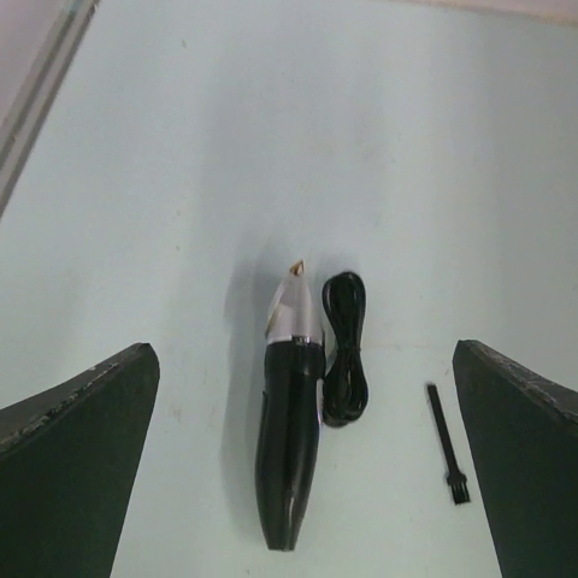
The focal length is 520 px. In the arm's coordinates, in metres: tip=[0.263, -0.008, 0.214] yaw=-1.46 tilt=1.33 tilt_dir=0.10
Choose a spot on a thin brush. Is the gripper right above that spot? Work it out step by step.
Thin brush: pixel (456, 478)
Going straight down, the gripper lands at: (291, 453)
Error right in the picture ≈ 0.110 m
Error up in the picture ≈ -0.010 m
Picture right, in the arm's axes = (cos(yaw), sin(yaw)) = (cos(-1.46), sin(-1.46)) = (0.111, -0.994)
Picture up, in the arm's axes = (-sin(yaw), cos(yaw)) = (0.994, 0.111)
Move = error right · picture right + error up · picture up = 0.110 · (0.111, -0.994) + (-0.010) · (0.994, 0.111) = (0.002, -0.110) m
Goal = tip + move = (0.263, -0.008) + (0.002, -0.110) = (0.265, -0.118) m
Distance to move = √(0.002² + (-0.110)²) = 0.110 m
Lined up (within 0.02 m)? 0.110 ≥ 0.02, so no
